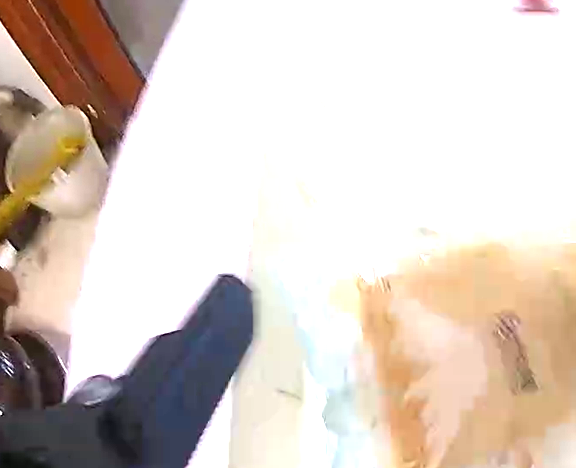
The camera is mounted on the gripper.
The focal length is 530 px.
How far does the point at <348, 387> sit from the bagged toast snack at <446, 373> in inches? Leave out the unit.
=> 1.8
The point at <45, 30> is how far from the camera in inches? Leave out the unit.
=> 41.5
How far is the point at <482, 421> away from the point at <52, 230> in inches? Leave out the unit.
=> 52.1
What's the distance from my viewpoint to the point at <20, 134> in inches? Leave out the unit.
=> 49.4
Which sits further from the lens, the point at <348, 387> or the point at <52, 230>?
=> point at <52, 230>
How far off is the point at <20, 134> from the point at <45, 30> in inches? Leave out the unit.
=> 12.4
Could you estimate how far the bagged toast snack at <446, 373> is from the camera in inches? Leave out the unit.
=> 9.3
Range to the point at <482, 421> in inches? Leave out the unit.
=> 8.8
